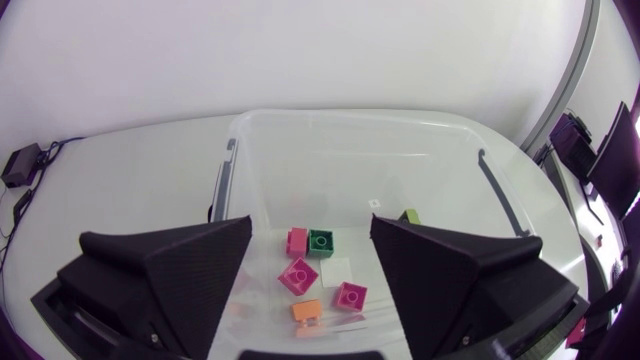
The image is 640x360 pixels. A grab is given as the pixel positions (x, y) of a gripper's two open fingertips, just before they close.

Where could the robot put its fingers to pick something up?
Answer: [[274, 312], [335, 311]]

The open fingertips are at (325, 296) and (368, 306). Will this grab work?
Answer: Yes

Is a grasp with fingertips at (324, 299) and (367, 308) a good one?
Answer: Yes

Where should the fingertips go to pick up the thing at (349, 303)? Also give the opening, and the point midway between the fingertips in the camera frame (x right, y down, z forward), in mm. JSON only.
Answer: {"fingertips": [[326, 293], [368, 303]], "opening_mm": 55, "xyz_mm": [46, 170, 244]}

